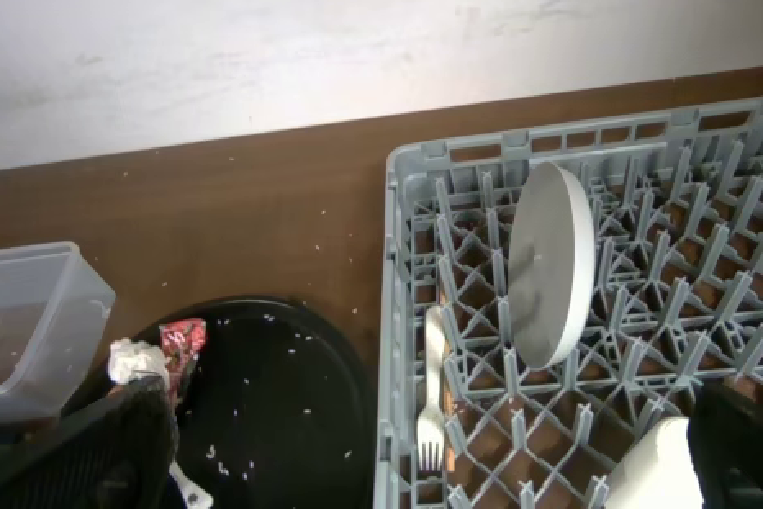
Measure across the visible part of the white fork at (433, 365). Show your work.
Actual size ~ 15.6 cm
Opposite edges: (428, 470), (436, 307)
Size in pixels = sqrt((436 - 428)**2 + (470 - 307)**2) = 163 px
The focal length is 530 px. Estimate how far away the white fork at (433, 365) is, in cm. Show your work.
Depth = focal length * actual size / size in pixels = 530 * 15.6 / 163 = 50.7 cm
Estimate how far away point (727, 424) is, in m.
0.083
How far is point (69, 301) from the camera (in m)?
0.594
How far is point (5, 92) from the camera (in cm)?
79.7
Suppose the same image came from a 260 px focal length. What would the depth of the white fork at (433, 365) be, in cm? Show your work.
Depth = focal length * actual size / size in pixels = 260 * 15.6 / 163 = 24.9 cm
